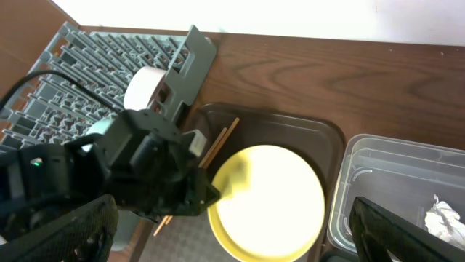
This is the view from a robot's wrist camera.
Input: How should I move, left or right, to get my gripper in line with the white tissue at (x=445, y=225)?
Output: Right
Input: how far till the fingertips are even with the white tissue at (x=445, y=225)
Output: ~14.2 cm
